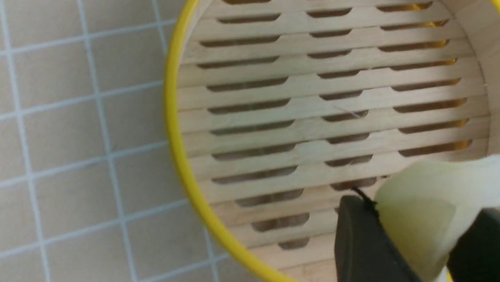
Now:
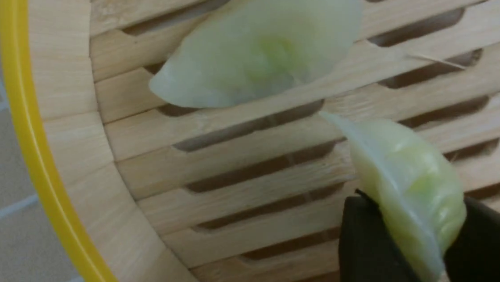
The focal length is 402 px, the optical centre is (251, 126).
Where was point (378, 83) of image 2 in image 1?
[320, 117]
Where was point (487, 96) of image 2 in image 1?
[368, 133]
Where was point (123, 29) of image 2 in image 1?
[198, 64]
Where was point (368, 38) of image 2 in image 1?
[319, 95]
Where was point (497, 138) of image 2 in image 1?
[372, 154]
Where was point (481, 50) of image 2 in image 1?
[368, 110]
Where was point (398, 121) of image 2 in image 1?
[327, 138]
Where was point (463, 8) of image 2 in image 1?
[361, 90]
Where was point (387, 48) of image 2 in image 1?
[327, 101]
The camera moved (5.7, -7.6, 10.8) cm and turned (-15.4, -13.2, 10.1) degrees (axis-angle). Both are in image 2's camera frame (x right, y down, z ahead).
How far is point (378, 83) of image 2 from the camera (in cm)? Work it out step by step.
In image 1: (320, 117)
Lens distortion: small
Without the rotation = (320, 117) rotated by (15.4, 13.2, -10.1) degrees = (414, -22)
Shift in y = -22 - 83 = -105 px
Pixels from centre = -22 - 126 = -148 px
Depth = (focal length · move down - pixels from centre · move ahead) / shift = (402 · (-7.6) - (-148) · 10.8) / (-105) = (-3055.2 - (-1598.4)) / (-105) = -1456.8 / (-105) = 13.9 cm
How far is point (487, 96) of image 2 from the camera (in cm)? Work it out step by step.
In image 1: (368, 133)
Lens distortion: small
Without the rotation = (368, 133) rotated by (15.4, 13.2, -10.1) degrees = (474, -16)
Shift in y = -16 - 96 = -112 px
Pixels from centre = -16 - 126 = -142 px
Depth = (focal length · move down - pixels from centre · move ahead) / shift = (402 · (-7.6) - (-142) · 10.8) / (-112) = (-3055.2 - (-1533.6)) / (-112) = -1521.6 / (-112) = 13.6 cm
